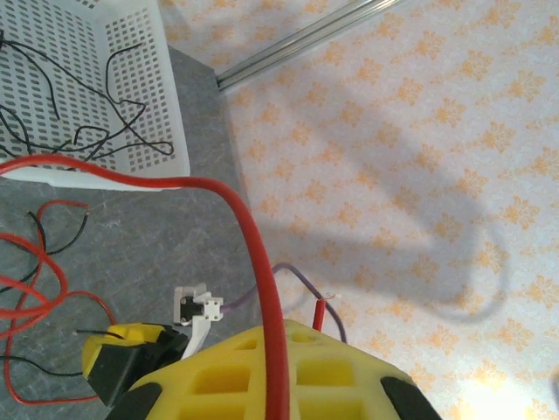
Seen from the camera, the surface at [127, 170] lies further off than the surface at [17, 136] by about 13 cm.
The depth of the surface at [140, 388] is 6 cm.
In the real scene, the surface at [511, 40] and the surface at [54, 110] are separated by 75 cm, point to point.
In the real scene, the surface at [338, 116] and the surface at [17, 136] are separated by 58 cm, point to point.
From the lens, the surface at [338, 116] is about 76 cm away.
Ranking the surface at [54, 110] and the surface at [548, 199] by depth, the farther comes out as the surface at [548, 199].
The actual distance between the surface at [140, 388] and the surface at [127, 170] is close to 51 cm.
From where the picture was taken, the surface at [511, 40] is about 61 cm away.
